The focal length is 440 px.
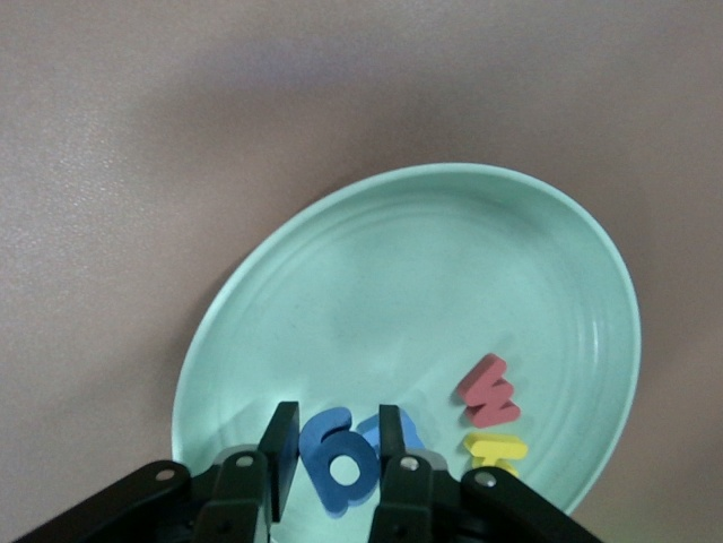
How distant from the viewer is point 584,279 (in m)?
0.193

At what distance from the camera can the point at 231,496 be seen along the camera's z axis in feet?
0.319

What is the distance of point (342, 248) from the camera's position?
0.558 feet

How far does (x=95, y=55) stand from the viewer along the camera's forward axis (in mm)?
136

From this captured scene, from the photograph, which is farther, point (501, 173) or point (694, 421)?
point (694, 421)

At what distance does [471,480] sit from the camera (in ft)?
0.358

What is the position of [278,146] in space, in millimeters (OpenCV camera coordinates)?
(-31, -47, 158)

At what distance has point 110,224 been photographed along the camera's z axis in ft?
0.492

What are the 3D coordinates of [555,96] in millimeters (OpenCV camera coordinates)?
(80, -75, 182)

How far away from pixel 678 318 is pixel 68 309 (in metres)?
0.288

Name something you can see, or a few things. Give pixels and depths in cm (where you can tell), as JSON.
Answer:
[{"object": "lighter blue E-shaped letter", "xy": [411, 433]}, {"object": "green plate", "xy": [429, 282], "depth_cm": 18.5}]

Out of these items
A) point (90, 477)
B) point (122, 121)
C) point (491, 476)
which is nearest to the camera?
point (491, 476)

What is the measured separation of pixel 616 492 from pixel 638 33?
9.73 inches

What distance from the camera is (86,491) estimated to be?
0.172 meters

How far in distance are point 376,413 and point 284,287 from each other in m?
0.073

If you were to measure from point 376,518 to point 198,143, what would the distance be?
129 mm

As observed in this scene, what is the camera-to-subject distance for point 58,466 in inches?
6.56
